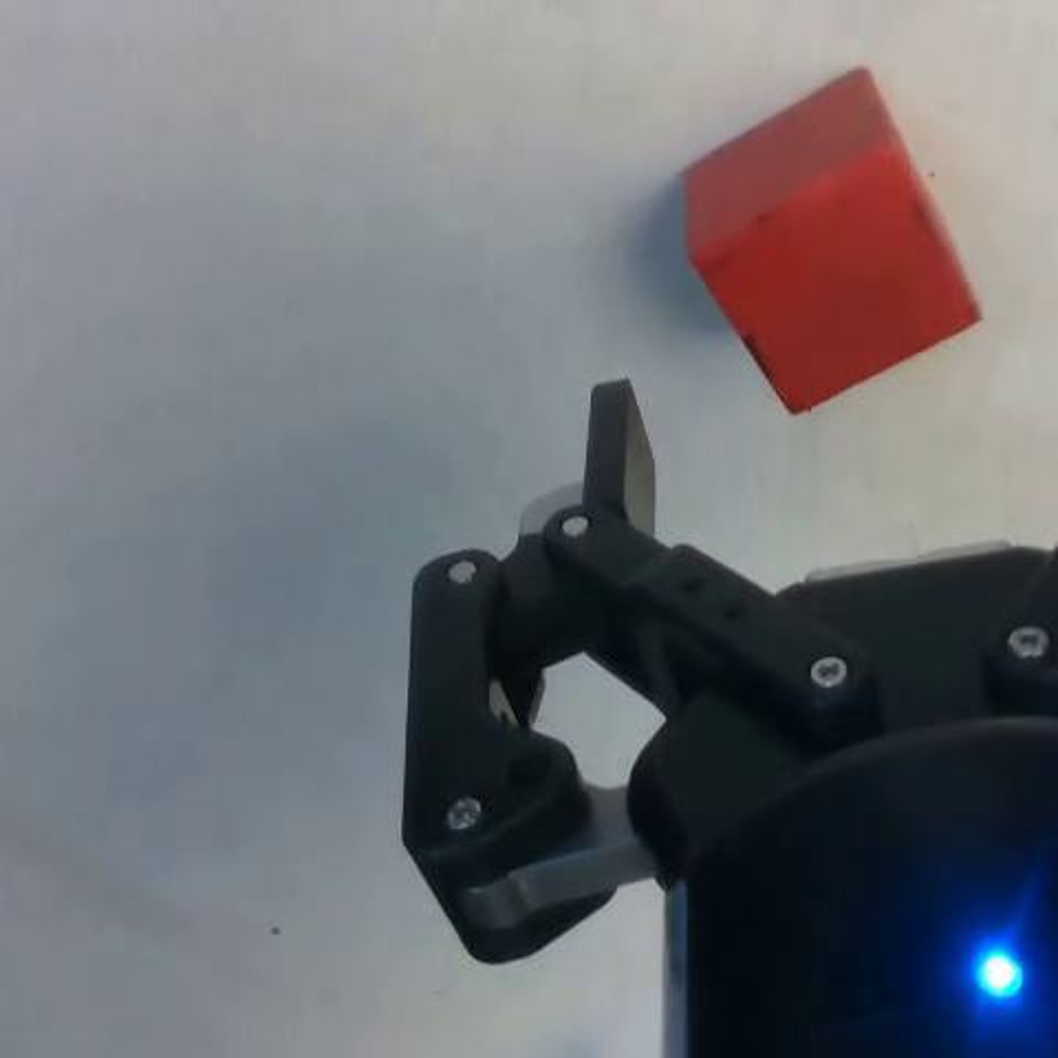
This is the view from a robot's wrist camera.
### distance from camera to the cube at (x=829, y=239) (cm)? Answer in JSON.
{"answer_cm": 28.8}

### Would you mind estimating how wide the cube at (x=829, y=239) is (cm)? Answer in JSON.
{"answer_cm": 5.1}

